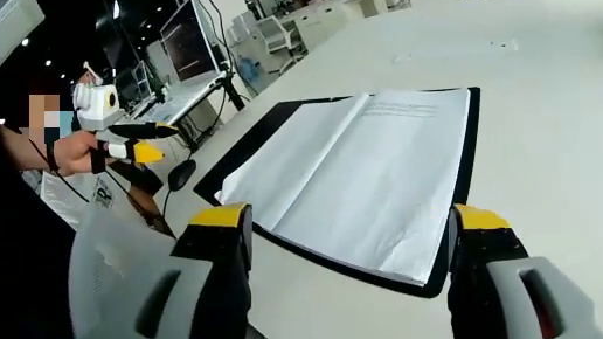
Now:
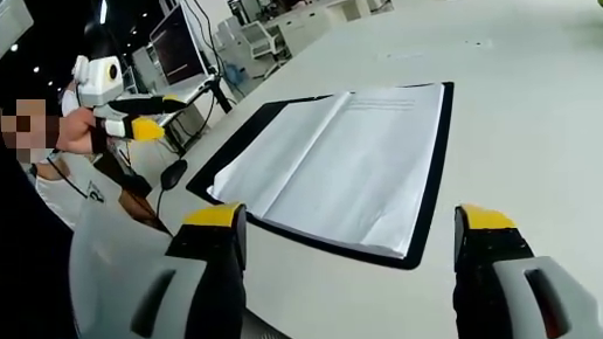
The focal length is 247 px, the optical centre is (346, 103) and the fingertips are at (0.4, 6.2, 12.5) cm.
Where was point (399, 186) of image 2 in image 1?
[422, 206]
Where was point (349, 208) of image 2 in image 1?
[367, 228]
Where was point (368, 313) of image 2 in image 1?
out of view
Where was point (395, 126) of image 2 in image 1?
[418, 135]
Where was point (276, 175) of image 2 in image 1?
[288, 183]
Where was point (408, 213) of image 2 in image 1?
[431, 237]
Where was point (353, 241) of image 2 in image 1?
[370, 266]
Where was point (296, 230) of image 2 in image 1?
[308, 249]
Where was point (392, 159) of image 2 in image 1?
[414, 172]
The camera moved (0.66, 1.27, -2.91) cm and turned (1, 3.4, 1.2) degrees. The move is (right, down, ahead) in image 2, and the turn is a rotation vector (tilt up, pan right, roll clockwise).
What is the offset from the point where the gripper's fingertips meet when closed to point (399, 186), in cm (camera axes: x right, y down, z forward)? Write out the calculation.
In image 1: (422, 206)
Lens distortion: too large to triangulate
Depth ≈ 25.1 cm
Right of the camera ≈ 5.7 cm
Down from the camera ≈ 9.0 cm
From the fingertips = (right, down, depth) - fingertips = (5.7, 9.0, 25.1) - (0.4, 6.2, 12.5) = (5.3, 2.8, 12.6) cm
Would the fingertips close on that exact spot? no
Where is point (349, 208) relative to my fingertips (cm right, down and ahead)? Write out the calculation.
In image 1: (367, 228)
Lens distortion: too large to triangulate
Depth ≈ 24.9 cm
Right of the camera ≈ 0.4 cm
Down from the camera ≈ 11.4 cm
From the fingertips = (right, down, depth) - fingertips = (0.4, 11.4, 24.9) - (0.4, 6.2, 12.5) = (0.0, 5.2, 12.4) cm
Would the fingertips close on that exact spot? no
